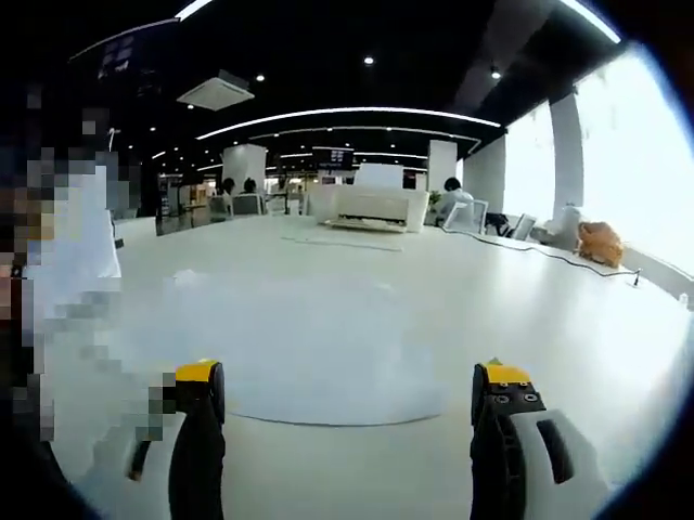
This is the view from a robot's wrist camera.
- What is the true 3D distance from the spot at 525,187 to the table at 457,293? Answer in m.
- 3.900m
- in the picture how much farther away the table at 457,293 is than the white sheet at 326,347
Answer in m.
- 0.109m
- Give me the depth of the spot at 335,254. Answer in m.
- 0.428m
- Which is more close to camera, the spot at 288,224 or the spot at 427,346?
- the spot at 427,346
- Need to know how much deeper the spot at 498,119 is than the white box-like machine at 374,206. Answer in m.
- 2.200m
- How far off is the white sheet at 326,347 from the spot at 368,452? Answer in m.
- 0.087m
